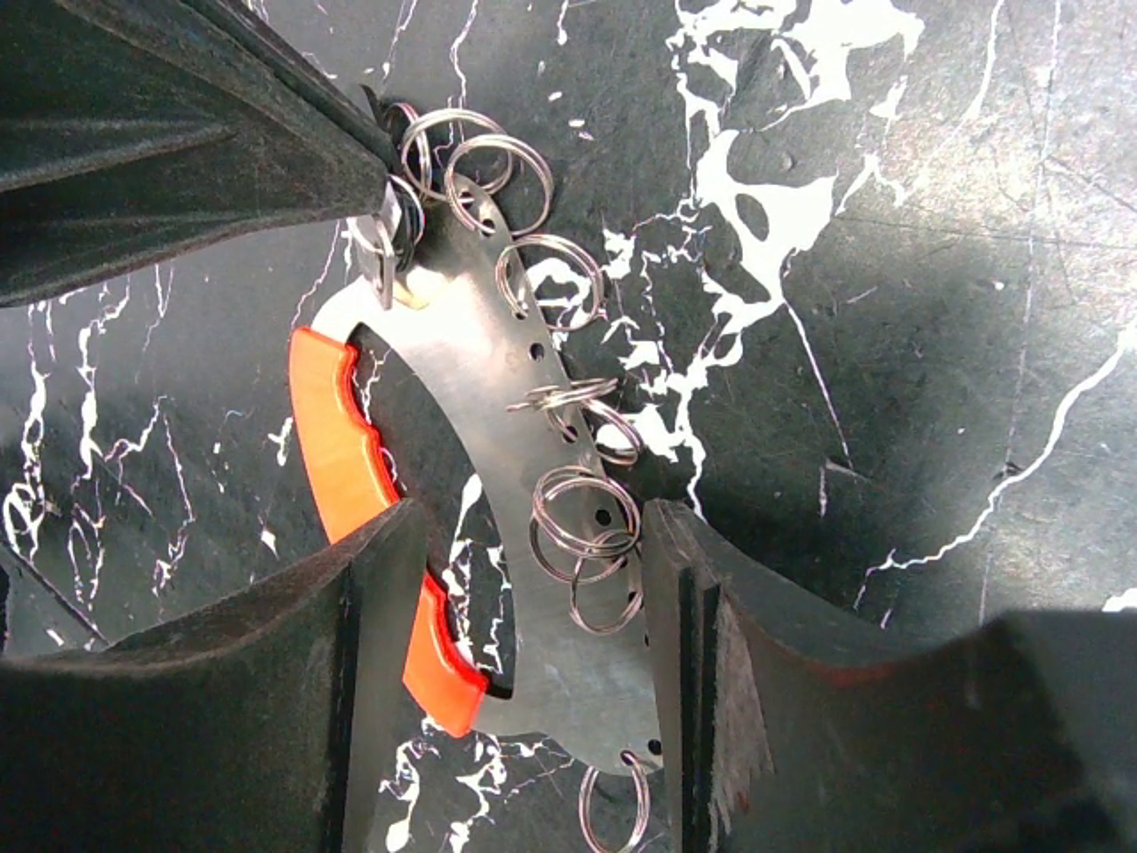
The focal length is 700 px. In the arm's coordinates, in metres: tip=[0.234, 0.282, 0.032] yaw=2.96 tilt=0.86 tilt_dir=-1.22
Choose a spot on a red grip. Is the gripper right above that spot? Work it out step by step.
Red grip: pixel (352, 489)
Spot straight below the gripper: (565, 496)
Error right in the picture ≈ -0.064 m
Error up in the picture ≈ -0.006 m
Picture right, in the arm's axes = (cos(yaw), sin(yaw)) = (cos(2.96), sin(2.96)) = (-0.984, 0.181)
Picture up, in the arm's axes = (-sin(yaw), cos(yaw)) = (-0.181, -0.984)
Move = error right * picture right + error up * picture up = -0.064 * (-0.984, 0.181) + (-0.006) * (-0.181, -0.984) = (0.064, -0.006) m
Target = tip + move = (0.234, 0.282) + (0.064, -0.006) = (0.298, 0.276) m
Length of the move = sqrt(0.064^2 + (-0.006)^2) = 0.064 m
Lined up (within 0.02 m)? 0.064 >= 0.02, so no
